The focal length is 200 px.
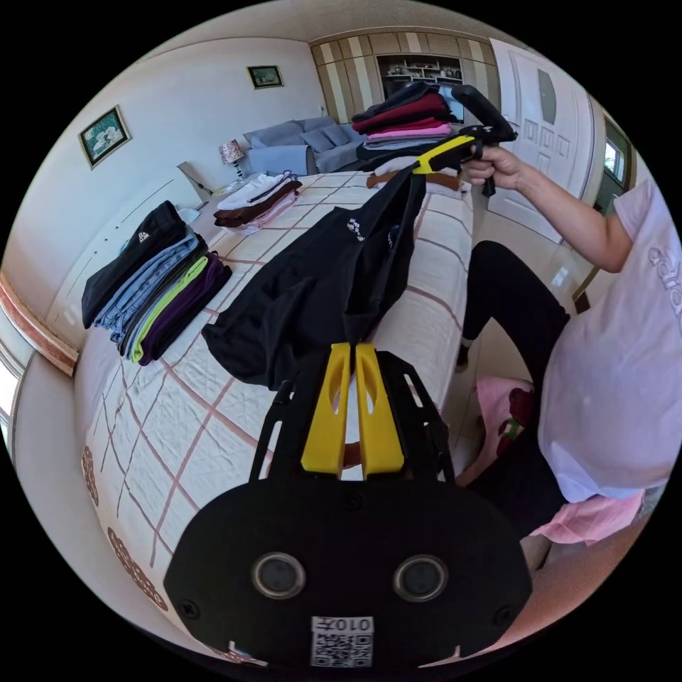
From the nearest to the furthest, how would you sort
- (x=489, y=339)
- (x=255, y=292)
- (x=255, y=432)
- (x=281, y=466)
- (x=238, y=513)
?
1. (x=238, y=513)
2. (x=281, y=466)
3. (x=255, y=432)
4. (x=255, y=292)
5. (x=489, y=339)

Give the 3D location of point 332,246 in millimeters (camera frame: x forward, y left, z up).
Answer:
(513, 30, 281)

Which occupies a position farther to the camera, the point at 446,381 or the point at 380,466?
the point at 446,381

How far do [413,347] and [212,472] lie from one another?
0.450 metres

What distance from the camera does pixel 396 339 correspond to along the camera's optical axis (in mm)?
359

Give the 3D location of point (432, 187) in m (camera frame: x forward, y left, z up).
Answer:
(0.595, -0.357, 0.643)

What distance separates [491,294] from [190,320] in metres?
0.913

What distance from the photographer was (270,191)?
646mm

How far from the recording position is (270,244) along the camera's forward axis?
616 millimetres

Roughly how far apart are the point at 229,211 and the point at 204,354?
25.00 inches

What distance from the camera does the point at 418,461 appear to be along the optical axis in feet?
0.200

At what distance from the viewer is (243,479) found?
0.276 m

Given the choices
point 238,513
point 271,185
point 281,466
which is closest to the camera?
point 238,513

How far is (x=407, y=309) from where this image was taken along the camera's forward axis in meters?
0.386

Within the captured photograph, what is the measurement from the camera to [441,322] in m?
0.371

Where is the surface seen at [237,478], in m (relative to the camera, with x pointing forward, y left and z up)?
(0.278, 0.186, -0.228)

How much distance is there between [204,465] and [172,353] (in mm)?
353

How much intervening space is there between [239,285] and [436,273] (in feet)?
1.785

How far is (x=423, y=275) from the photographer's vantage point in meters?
0.424

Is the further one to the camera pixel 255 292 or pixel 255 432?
pixel 255 292

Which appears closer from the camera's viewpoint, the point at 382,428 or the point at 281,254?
the point at 382,428

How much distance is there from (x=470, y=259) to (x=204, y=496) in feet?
3.016

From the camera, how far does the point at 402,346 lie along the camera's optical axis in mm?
352
